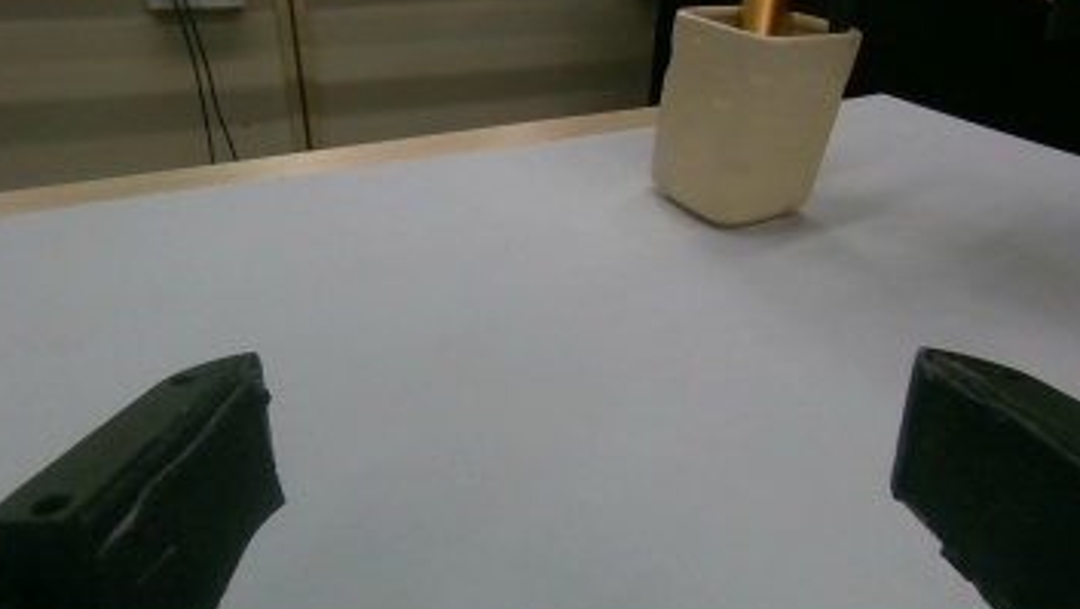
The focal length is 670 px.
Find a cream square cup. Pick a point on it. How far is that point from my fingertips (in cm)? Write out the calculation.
Where the fingertips would meet: pixel (574, 378), depth: about 11.4 cm
Cream square cup: pixel (754, 87), depth: about 34.4 cm
Forward = object depth - fingertip depth = 34.4 - 11.4 = 23.0 cm
Right of the fingertips: about 11.3 cm
Down from the fingertips: about -13.6 cm
Straight-line distance = sqrt(forward^2 + right^2 + down^2) = sqrt(23.0^2 + 11.3^2 + (-13.6)^2) = 29.0 cm
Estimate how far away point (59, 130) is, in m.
1.227
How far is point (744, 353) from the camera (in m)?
0.295
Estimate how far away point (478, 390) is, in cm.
26.6
